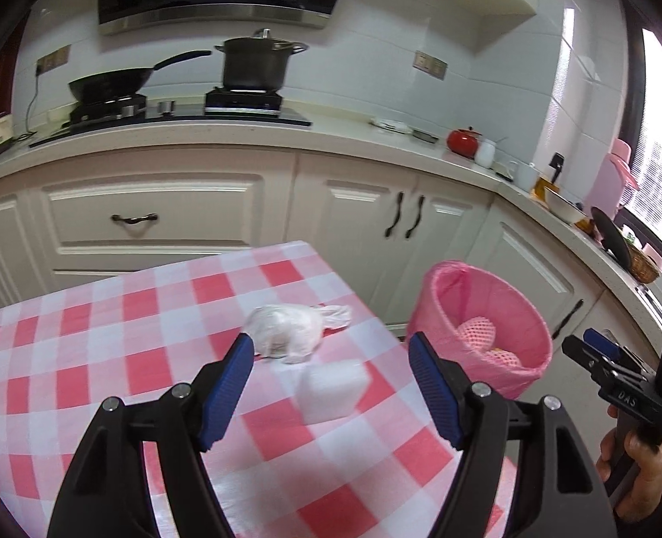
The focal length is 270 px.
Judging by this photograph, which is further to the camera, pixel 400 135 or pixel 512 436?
pixel 400 135

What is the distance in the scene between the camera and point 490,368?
25.8 cm

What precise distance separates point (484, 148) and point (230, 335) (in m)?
1.00

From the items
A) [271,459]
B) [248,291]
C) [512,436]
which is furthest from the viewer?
[248,291]

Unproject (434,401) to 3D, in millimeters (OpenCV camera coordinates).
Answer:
(37, 48, 83)

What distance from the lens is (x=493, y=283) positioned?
1.412ft

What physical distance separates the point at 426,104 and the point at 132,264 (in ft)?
4.25

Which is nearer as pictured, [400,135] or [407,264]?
[407,264]

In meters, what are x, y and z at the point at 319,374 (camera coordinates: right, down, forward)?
(-0.009, 0.085, 0.203)

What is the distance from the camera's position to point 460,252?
801 mm

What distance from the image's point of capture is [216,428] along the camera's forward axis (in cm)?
6.9

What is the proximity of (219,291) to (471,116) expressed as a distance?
49.95 inches

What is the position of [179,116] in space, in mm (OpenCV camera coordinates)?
(-318, -320, 423)

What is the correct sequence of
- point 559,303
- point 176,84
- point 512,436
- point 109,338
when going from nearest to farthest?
point 512,436
point 109,338
point 559,303
point 176,84

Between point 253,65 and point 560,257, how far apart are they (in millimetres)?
925

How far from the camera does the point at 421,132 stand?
1014mm

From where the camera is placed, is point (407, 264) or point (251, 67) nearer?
point (251, 67)

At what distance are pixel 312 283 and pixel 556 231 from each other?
0.59m

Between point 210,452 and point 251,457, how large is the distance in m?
0.04

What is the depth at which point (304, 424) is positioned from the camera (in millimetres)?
236

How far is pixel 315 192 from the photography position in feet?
1.88

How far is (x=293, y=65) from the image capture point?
804 millimetres

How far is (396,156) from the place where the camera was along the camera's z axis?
0.53 m
